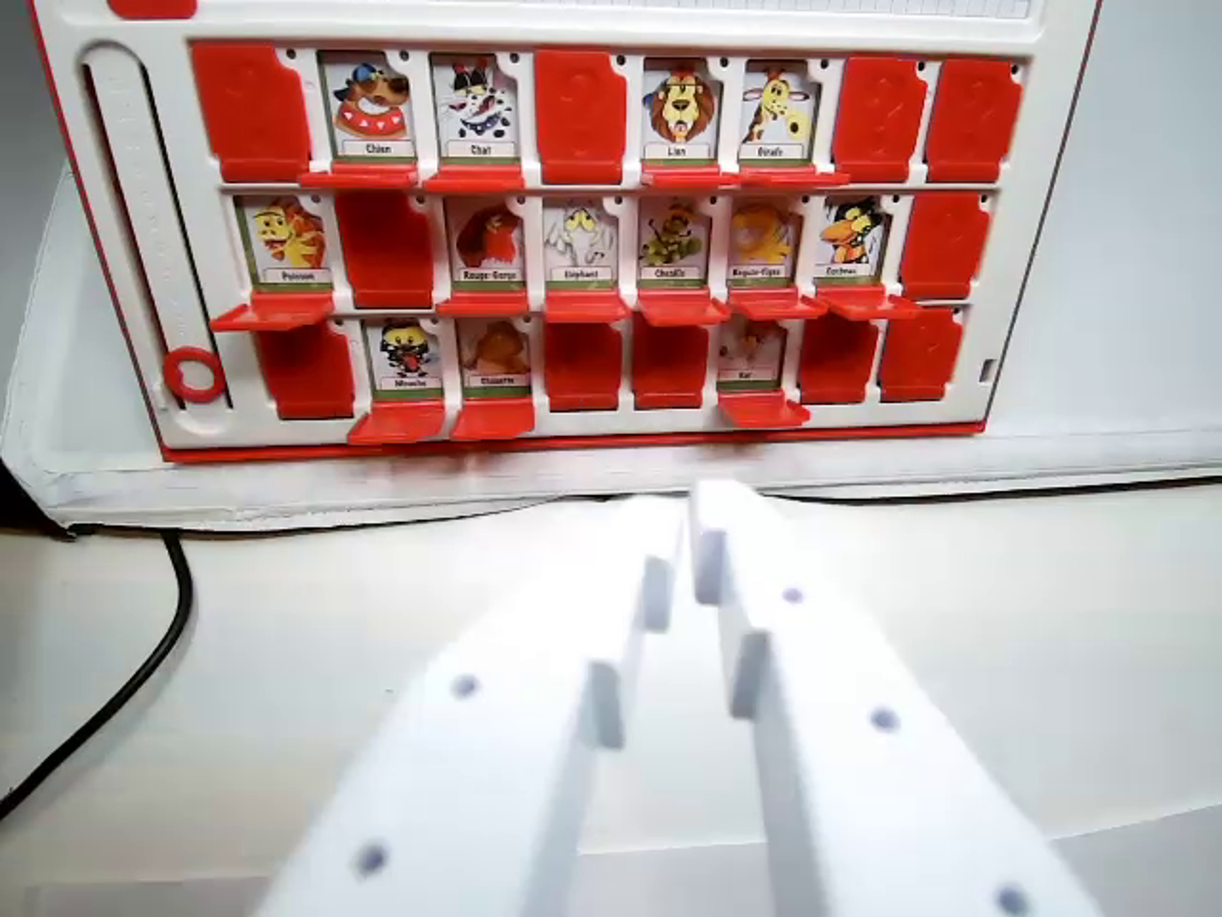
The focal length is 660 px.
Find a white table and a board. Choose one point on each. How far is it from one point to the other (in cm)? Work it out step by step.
White table: at (1070, 631), depth ≈ 26.5 cm
Board: at (573, 230), depth ≈ 22.6 cm
Offset in the image plane ≈ 24.6 cm
Depth offset = 26.5 - 22.6 = 3.9 cm
Total distance = √(offset in the image plane² + depth offset²) = √(24.6² + 3.9²) = 24.9 cm
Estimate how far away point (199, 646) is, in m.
0.238
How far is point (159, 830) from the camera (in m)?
0.217
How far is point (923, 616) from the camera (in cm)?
26.2
